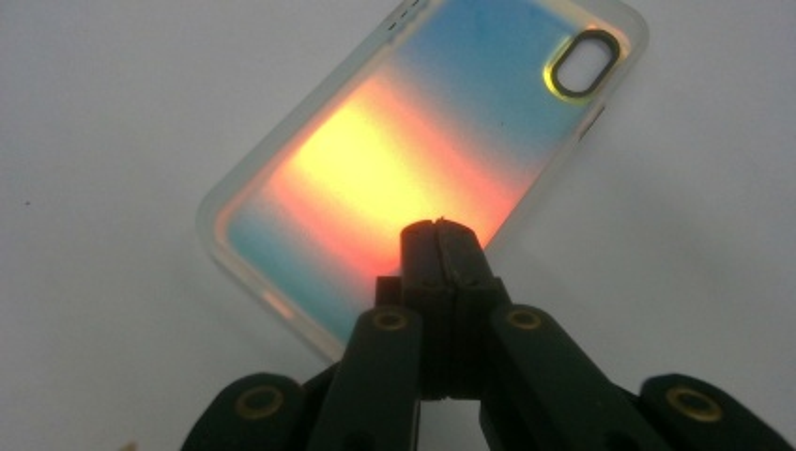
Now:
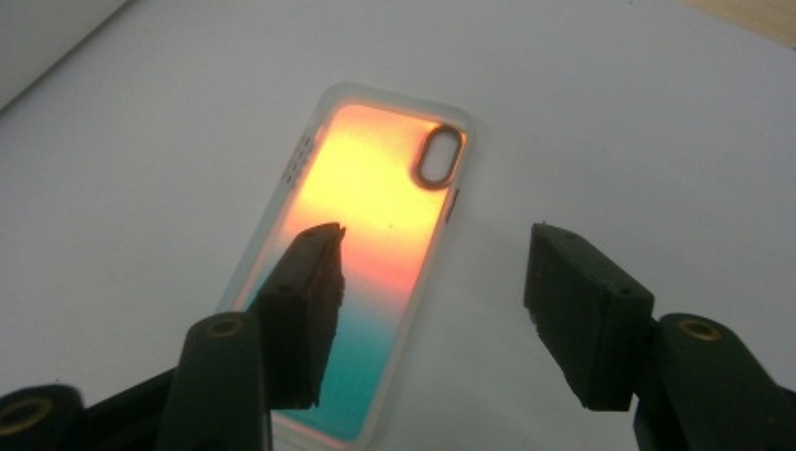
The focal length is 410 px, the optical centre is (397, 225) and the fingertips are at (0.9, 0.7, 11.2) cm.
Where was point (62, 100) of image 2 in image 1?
out of view
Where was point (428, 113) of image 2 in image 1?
[585, 9]
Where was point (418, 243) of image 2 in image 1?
[537, 152]
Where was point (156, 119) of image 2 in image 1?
out of view
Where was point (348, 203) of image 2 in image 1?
[458, 84]
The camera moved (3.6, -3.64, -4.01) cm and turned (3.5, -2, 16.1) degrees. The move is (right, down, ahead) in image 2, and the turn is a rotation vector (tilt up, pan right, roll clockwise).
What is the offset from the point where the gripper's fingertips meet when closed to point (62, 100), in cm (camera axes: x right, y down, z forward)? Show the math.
Match in image 1: out of view, so can't triangulate
Estimated depth ≈ 21.9 cm
Right of the camera ≈ -18.1 cm
Down from the camera ≈ -6.7 cm
Offset = (right, down, depth) - fingertips = (-18.1, -6.7, 21.9) - (0.9, 0.7, 11.2) = (-19.0, -7.4, 10.7) cm
Between the fingers? no
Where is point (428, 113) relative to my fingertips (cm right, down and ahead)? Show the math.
Match in image 1: (585, 9)
Lens distortion: small
Corrected for the turn = (585, 9) rotated by (-3.5, 2, -16.1) degrees = (533, -7)
Parallax in y = -7 - 113 = -120 px
Pixels from centre = -7 - 225 = -232 px
Depth = (focal length × move down - pixels from centre × move ahead) / parallax = (410 × (-3.64) - (-232) × (-4.01)) / (-120) = (-1492.4 - 930.32) / (-120) = -2422.72 / (-120) = 20.2 cm
Right of the camera = (x - centre x) × depth / focal length = (428 - 397) × 20.2 / 410 = 1.5 cm
Down from the camera = (y - centre y) × depth / focal length = (113 - 225) × 20.2 / 410 = -5.5 cm
Offset = (right, down, depth) - fingertips = (1.5, -5.5, 20.2) - (0.9, 0.7, 11.2) = (0.6, -6.2, 9.0) cm
Between the fingers? no
